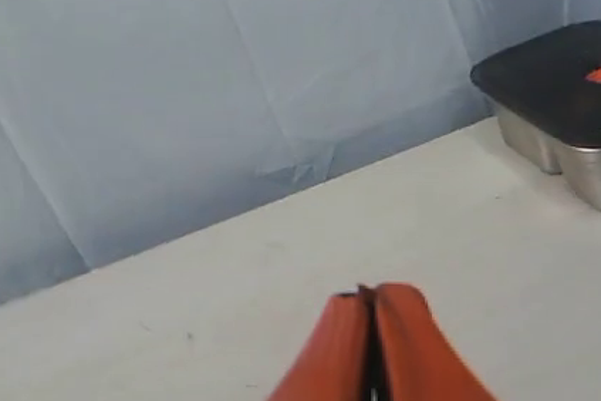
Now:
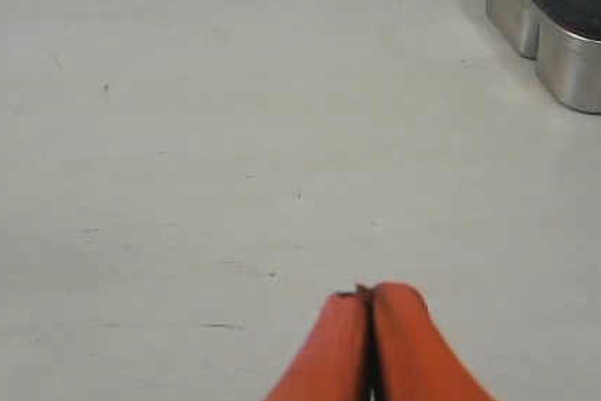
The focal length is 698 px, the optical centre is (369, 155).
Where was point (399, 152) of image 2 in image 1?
[466, 311]
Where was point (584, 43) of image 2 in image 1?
[598, 153]
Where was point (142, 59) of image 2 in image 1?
[216, 295]
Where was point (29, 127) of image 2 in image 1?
[136, 397]
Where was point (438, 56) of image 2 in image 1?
[474, 200]
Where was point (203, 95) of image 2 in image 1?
[277, 313]
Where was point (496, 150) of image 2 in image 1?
[554, 277]
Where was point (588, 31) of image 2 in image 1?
[598, 142]
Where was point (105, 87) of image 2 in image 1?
[192, 335]
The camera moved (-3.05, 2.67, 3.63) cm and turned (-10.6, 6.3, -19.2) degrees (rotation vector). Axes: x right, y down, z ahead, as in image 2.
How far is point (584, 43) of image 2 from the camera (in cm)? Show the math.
Same point in image 1: (598, 153)
Lens distortion: small
With the camera's turn undone = (598, 153) rotated by (10.6, -6.3, 19.2) degrees = (528, 89)
Disparity in x = 528 - 584 = -56 px
Pixels from centre = 528 - 369 = 159 px
Depth = (focal length * move right - pixels from centre * move ahead) / disparity = (698 * (-3.05) - 159 * 3.63) / (-56) = (-2128.9 - 577.17) / (-56) = -2706.07 / (-56) = 48.3 cm
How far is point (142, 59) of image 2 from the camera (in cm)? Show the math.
Same point in image 1: (216, 295)
Lens distortion: small
With the camera's turn undone = (216, 295) rotated by (10.6, -6.3, 19.2) degrees = (120, 97)
Disparity in y = 97 - 59 = 38 px
Pixels from centre = 97 - 155 = -58 px
Depth = (focal length * move down - pixels from centre * move ahead) / disparity = (698 * 2.67 - (-58) * 3.63) / 38 = (1863.66 - (-210.54)) / 38 = 2074.2 / 38 = 54.6 cm
